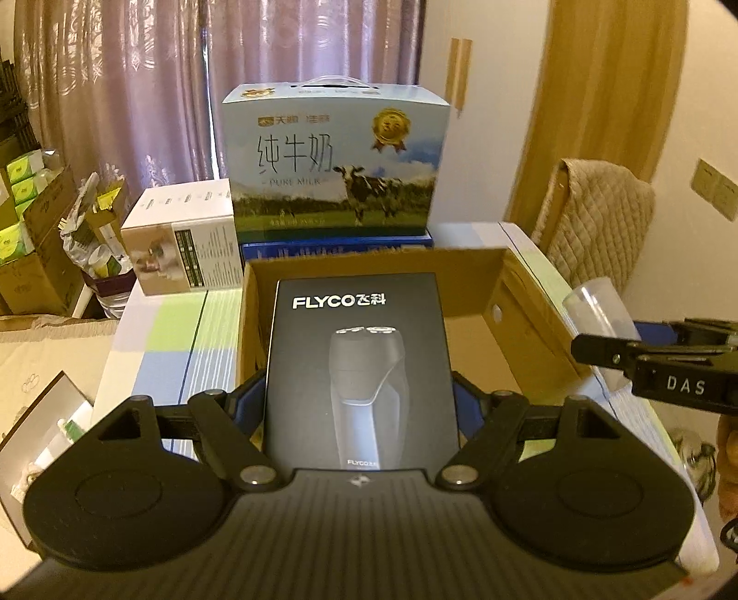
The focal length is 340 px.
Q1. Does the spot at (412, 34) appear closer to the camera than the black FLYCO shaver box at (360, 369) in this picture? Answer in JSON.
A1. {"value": false}

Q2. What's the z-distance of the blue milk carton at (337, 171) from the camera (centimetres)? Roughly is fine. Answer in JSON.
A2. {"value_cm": 41}

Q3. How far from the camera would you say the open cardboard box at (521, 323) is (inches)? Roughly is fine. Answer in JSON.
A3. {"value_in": 16}

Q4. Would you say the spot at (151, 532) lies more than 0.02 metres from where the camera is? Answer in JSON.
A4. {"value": true}

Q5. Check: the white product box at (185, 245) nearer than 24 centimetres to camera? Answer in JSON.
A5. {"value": false}

